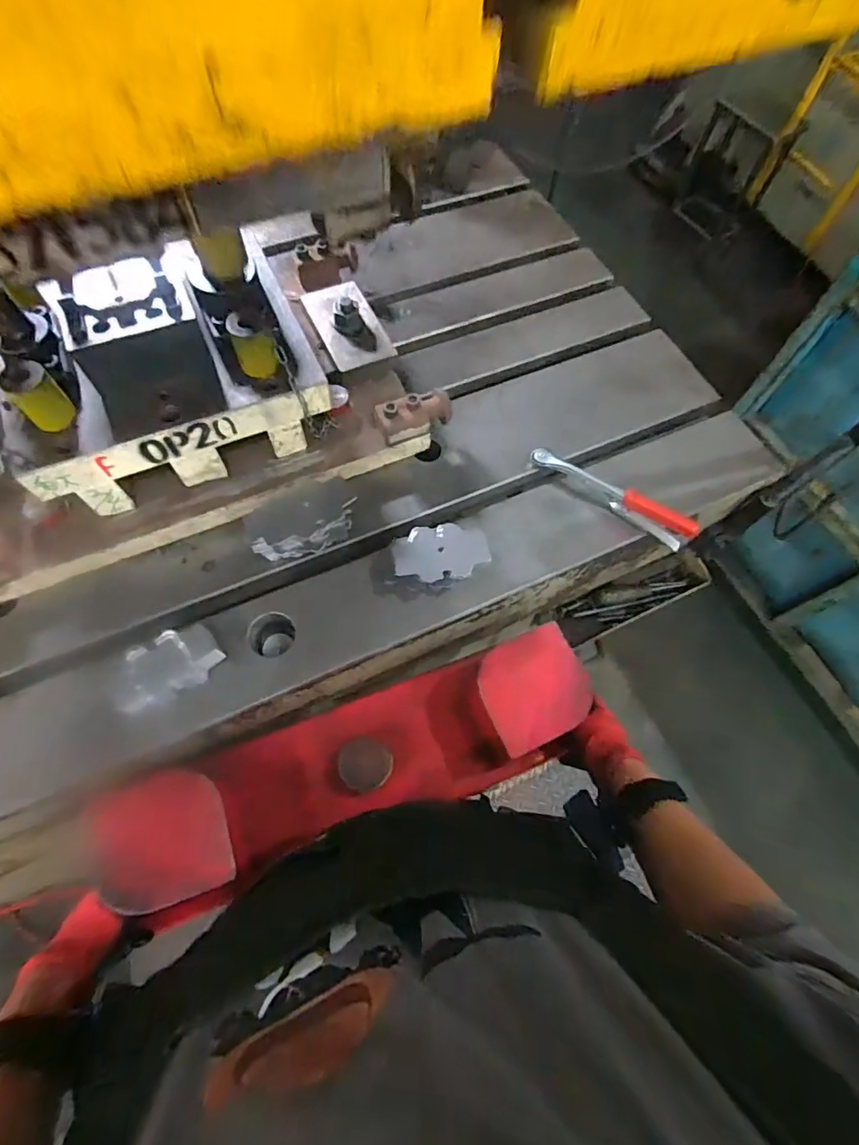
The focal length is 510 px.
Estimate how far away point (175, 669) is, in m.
0.516
